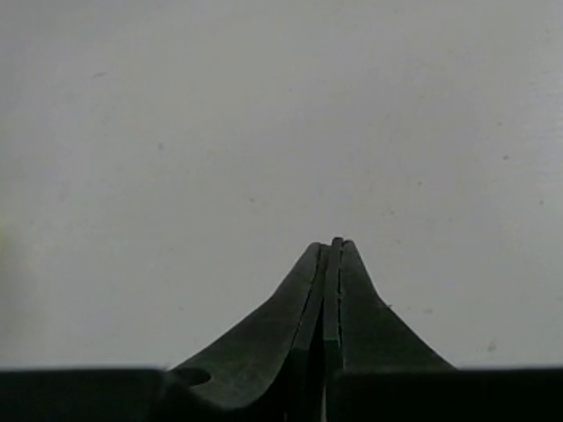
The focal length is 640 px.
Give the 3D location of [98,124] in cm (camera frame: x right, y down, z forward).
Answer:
(-12.3, -5.9, 44.3)

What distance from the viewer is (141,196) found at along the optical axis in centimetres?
41.3

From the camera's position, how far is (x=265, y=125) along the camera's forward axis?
0.37 metres

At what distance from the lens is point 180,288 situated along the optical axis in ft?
1.27

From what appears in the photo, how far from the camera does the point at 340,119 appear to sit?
1.143ft

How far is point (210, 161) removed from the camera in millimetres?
390

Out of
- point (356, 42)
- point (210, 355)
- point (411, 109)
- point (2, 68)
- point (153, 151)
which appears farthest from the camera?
point (2, 68)

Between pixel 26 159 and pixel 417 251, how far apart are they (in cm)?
30.1

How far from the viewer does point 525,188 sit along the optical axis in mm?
292

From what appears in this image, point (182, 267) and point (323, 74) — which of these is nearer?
point (323, 74)

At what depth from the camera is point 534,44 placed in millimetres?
298

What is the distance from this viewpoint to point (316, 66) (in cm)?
36.0

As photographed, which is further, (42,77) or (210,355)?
(42,77)

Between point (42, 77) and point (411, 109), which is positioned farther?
point (42, 77)

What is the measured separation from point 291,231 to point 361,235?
43mm

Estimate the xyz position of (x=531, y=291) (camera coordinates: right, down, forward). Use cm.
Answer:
(11.6, 3.7, 28.5)

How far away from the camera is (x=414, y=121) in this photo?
1.068 feet

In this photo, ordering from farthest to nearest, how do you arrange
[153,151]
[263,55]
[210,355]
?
1. [153,151]
2. [263,55]
3. [210,355]

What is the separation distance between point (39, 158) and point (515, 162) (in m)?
0.33

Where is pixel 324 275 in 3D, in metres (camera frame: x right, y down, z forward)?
(0.008, 0.012, 0.120)

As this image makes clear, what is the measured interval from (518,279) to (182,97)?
23.6 centimetres

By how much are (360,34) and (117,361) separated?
244 millimetres

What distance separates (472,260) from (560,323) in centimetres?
4.9
